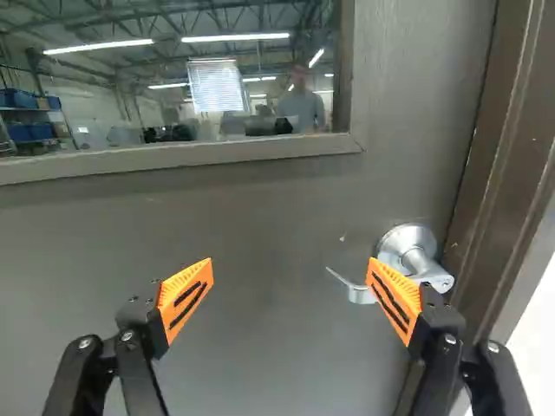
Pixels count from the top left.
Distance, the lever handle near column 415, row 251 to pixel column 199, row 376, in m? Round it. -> 0.38 m
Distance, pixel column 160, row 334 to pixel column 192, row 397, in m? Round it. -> 0.35 m
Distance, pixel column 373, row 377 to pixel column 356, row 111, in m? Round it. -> 0.45 m
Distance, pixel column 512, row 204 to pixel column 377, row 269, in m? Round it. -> 0.18 m
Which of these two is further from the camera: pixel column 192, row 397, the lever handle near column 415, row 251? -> pixel column 192, row 397
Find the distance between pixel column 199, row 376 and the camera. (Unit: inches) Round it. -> 13 in
